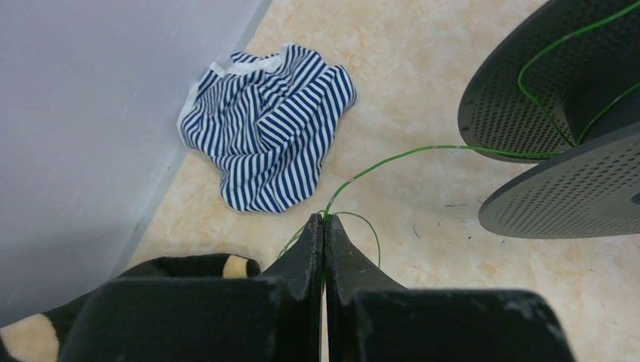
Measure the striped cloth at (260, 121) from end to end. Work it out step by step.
Actual span ≈ 23.1 cm
Endpoints: (224, 200), (296, 45)
Apparent span = √((296 − 224)² + (200 − 45)²) = 171 px
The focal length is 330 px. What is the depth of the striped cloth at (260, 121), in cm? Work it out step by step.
Distance = focal length × actual span ÷ apparent span = 330 × 23.1 ÷ 171 = 44.6 cm
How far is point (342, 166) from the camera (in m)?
0.423
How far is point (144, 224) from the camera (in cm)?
47.8
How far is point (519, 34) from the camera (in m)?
0.143
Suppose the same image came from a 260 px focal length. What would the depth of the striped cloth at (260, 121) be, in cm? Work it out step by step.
Distance = focal length × actual span ÷ apparent span = 260 × 23.1 ÷ 171 = 35.1 cm
